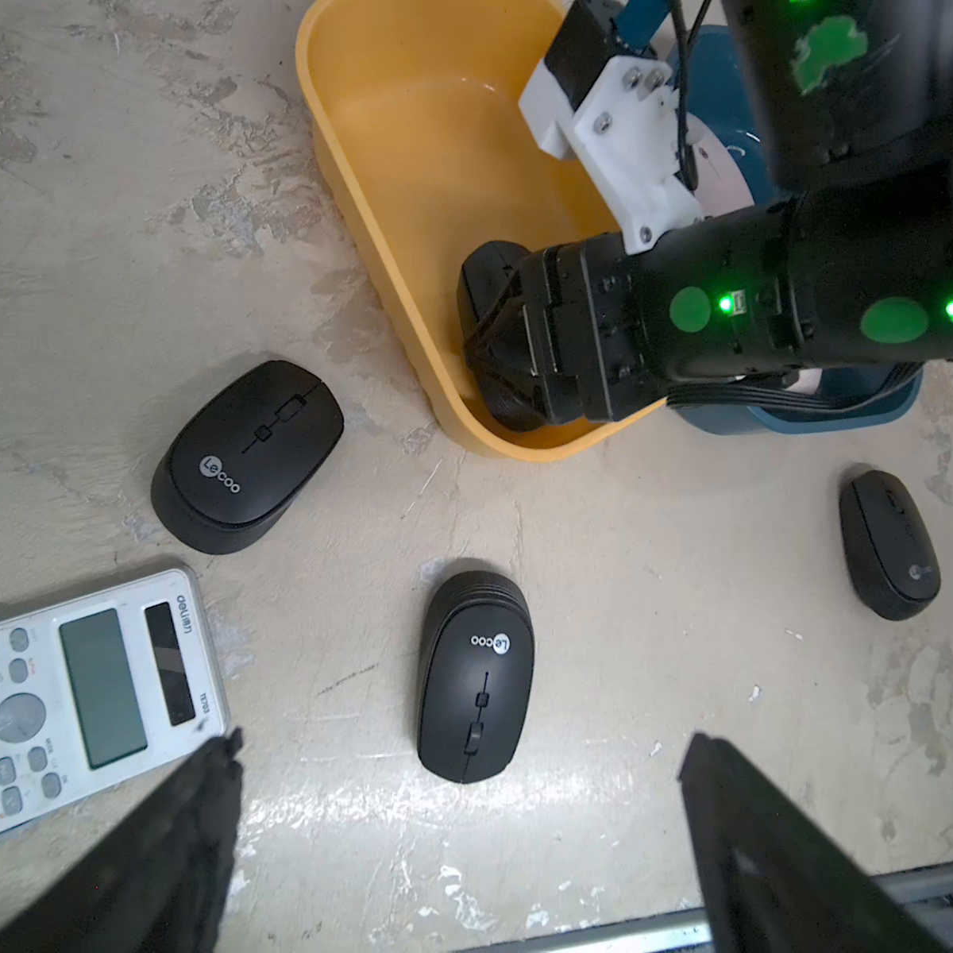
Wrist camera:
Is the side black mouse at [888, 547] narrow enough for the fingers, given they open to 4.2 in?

Yes.

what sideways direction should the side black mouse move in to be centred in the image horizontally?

Left.

